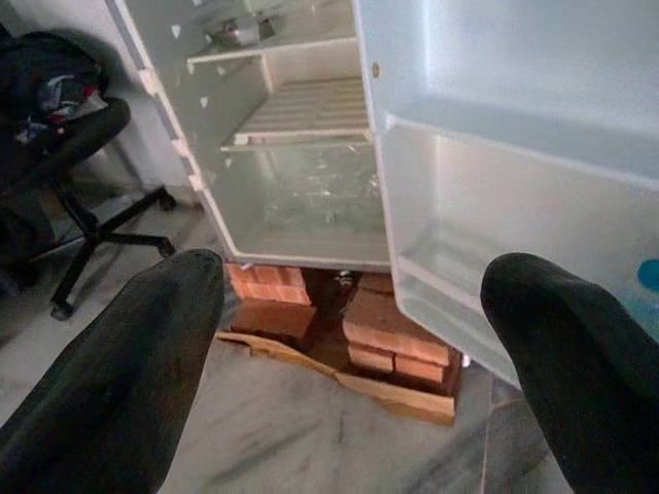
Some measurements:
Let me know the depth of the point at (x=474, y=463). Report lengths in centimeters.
It's roughly 74.2 cm from the lens.
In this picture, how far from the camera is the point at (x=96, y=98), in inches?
Around 45.0 in.
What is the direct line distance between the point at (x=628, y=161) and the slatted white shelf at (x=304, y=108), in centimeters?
About 61.4 cm, straight-line.
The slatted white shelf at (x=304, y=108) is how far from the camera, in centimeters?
82.1 cm.
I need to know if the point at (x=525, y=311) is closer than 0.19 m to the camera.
yes
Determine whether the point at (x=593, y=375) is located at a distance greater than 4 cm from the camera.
yes
